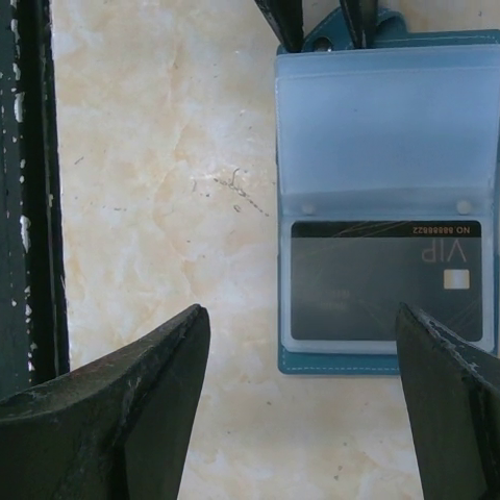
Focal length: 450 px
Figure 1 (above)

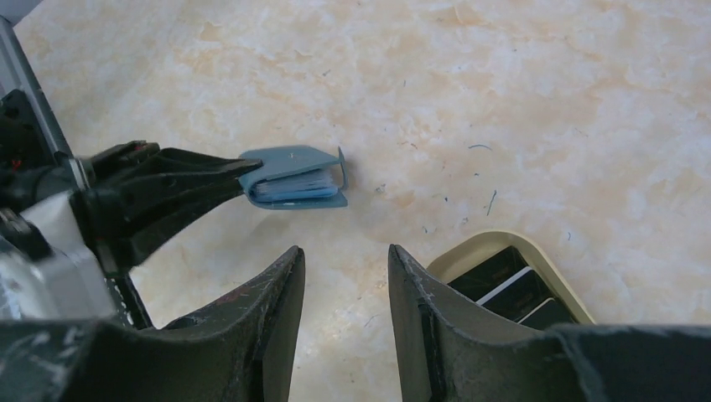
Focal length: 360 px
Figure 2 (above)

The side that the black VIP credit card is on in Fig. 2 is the right.
